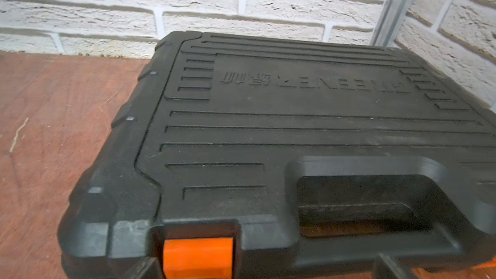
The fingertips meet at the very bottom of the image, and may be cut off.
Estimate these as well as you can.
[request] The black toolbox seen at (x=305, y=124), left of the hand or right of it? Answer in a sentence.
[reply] To grasp the black toolbox seen at (x=305, y=124), the jaws have to slide right.
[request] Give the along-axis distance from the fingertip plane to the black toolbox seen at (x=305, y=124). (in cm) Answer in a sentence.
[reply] The along-axis distance from the fingertips to the black toolbox seen at (x=305, y=124) works out to 10.8 cm.
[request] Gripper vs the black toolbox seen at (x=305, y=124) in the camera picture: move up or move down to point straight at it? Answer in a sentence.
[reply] Judging by the wrist camera, the tool tip reaches alignment with the black toolbox seen at (x=305, y=124) by moving up.
